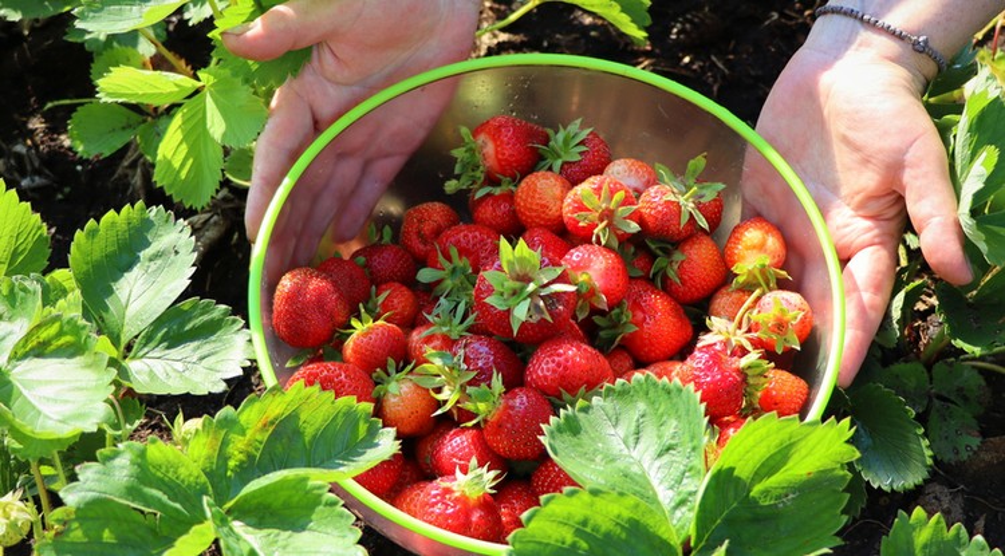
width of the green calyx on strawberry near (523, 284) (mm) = 35
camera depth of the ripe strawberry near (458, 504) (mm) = 568
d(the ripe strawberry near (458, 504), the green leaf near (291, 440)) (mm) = 81
